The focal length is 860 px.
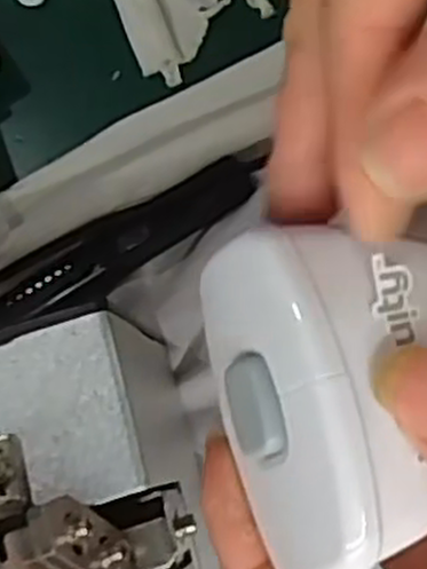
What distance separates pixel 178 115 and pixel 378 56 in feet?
0.457

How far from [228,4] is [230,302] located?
0.150 m

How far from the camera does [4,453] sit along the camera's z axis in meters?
0.190

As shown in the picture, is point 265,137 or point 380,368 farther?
point 265,137

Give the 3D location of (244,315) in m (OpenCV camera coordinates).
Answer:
(0.006, 0.006, 0.174)

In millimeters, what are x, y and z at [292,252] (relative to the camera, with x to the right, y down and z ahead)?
(16, -6, 169)

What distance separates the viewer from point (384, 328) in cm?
16.9

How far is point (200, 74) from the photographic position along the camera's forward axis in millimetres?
284

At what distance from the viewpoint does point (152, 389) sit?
26.3 centimetres

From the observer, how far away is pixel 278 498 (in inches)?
6.78

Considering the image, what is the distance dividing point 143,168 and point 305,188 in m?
0.098

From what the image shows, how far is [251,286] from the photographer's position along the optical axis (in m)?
0.172

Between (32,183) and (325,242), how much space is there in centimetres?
13.6

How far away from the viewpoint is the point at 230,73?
0.281 m

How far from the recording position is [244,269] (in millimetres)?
173

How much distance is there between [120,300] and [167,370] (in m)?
0.026

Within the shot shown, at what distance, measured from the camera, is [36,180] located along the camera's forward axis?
0.281 m

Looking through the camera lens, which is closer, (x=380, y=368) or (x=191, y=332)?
(x=380, y=368)

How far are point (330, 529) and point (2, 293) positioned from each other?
143mm

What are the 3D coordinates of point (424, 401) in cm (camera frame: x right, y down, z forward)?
(3.9, 2.1, 15.9)
